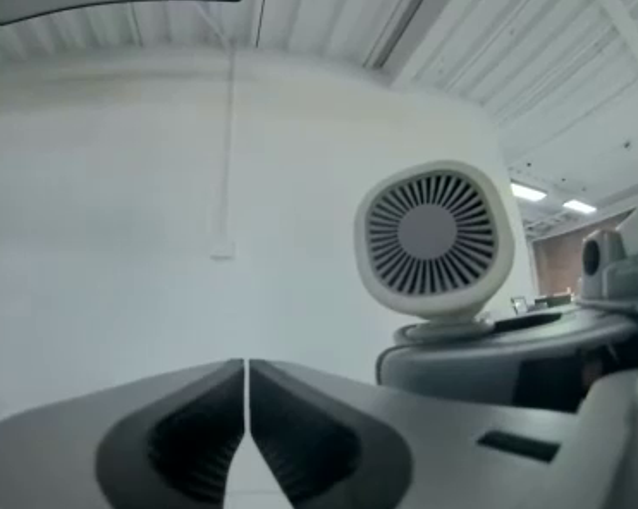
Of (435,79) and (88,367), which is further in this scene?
(435,79)

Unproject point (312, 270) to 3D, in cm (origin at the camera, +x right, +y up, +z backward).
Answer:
(-2.7, -6.7, -106.8)

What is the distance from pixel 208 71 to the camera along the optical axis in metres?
1.090

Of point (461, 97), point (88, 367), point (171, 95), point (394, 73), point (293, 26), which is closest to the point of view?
point (88, 367)

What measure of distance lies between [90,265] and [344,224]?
1081 millimetres

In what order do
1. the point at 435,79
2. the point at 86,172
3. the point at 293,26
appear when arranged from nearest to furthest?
1. the point at 86,172
2. the point at 293,26
3. the point at 435,79

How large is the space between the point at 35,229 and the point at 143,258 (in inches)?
21.21

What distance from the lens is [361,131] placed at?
4.346ft

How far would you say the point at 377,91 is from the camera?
4.774 feet

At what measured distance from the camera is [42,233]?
0.681m

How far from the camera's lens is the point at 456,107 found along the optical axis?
1737 mm

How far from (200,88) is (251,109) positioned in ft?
0.970

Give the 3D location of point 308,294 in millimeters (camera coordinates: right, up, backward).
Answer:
(-39, -162, -1043)

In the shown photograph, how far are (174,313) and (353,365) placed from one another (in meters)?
0.735

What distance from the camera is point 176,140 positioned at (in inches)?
37.94

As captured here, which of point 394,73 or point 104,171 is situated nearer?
point 104,171

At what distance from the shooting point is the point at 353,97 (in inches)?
54.00

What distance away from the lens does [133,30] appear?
872 mm

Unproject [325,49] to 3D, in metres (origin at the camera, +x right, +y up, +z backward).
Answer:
(0.104, 1.235, -1.330)

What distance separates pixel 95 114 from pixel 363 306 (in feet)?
5.095

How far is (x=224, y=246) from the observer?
95.2 centimetres

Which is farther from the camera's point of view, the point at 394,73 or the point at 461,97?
the point at 461,97

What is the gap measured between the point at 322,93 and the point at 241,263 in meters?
1.037
